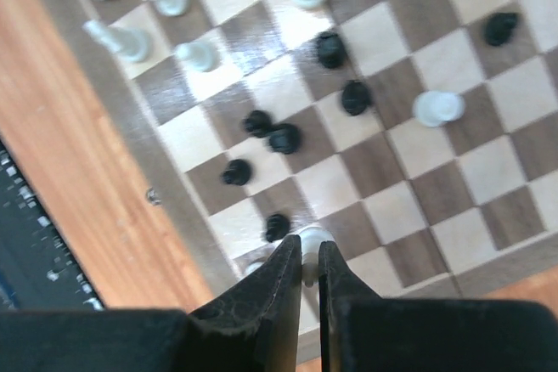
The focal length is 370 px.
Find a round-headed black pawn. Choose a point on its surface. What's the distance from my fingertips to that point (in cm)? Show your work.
Where the fingertips would meet: at (310, 246), depth ≈ 14.9 cm
Round-headed black pawn: at (502, 23), depth ≈ 17.6 cm
Ahead = object depth − fingertip depth = 17.6 − 14.9 = 2.7 cm
Right of the fingertips ≈ 9.2 cm
Down from the fingertips ≈ -10.5 cm
Total distance = √(ahead² + right² + down²) = √(2.7² + 9.2² + (-10.5)²) = 14.2 cm
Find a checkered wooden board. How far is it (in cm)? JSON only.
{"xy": [432, 199], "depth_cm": 20.9}
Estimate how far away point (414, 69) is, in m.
0.20
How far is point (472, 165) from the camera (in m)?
0.20
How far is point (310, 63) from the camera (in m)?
0.20
